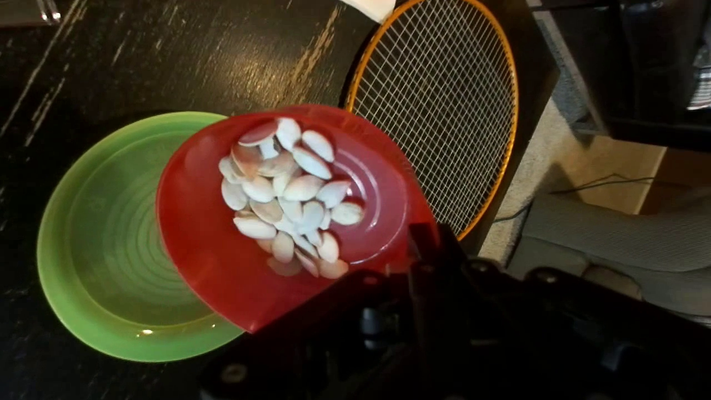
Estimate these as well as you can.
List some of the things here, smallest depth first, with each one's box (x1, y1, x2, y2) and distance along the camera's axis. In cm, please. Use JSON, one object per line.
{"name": "white pumpkin seed", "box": [267, 258, 302, 277], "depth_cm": 21.4}
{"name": "green plate", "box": [37, 112, 242, 362], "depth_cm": 28.0}

